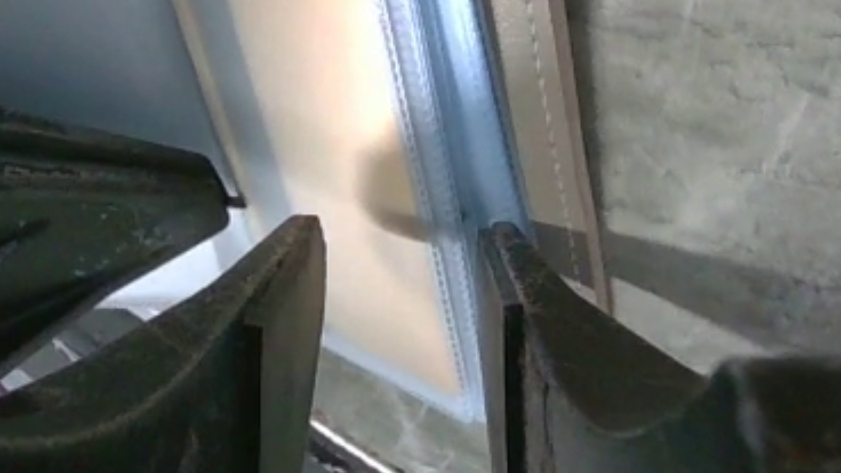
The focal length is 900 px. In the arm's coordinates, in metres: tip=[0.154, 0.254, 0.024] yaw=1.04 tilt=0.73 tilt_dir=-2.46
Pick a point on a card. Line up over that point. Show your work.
Card: at (316, 99)
Where the gripper would land: (426, 219)
Offset right in the image ≈ -0.024 m
Offset up in the image ≈ 0.015 m
Image right, in the arm's axes = (cos(yaw), sin(yaw)) = (cos(1.04), sin(1.04)) = (0.506, 0.862)
Image up, in the arm's axes = (-sin(yaw), cos(yaw)) = (-0.862, 0.506)
Move = offset right · image right + offset up · image up = -0.024 · (0.506, 0.862) + 0.015 · (-0.862, 0.506) = (-0.025, -0.013) m
Target = tip + move = (0.154, 0.254) + (-0.025, -0.013) = (0.129, 0.241) m
Distance to move = √((-0.025)² + (-0.013)²) = 0.028 m
Already lined up (within 0.02 m)? 0.028 ≥ 0.02, so no
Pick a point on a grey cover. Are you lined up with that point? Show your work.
Grey cover: at (567, 87)
Where the gripper would land: (426, 219)
Offset right in the image ≈ 0.019 m
Offset up in the image ≈ 0.031 m
Image right, in the arm's axes = (cos(yaw), sin(yaw)) = (cos(1.04), sin(1.04)) = (0.506, 0.862)
Image up, in the arm's axes = (-sin(yaw), cos(yaw)) = (-0.862, 0.506)
Move = offset right · image right + offset up · image up = 0.019 · (0.506, 0.862) + 0.031 · (-0.862, 0.506) = (-0.017, 0.032) m
Target = tip + move = (0.154, 0.254) + (-0.017, 0.032) = (0.137, 0.286) m
Distance to move = √((-0.017)² + 0.032²) = 0.036 m
Lined up (within 0.02 m)? 0.036 ≥ 0.02, so no
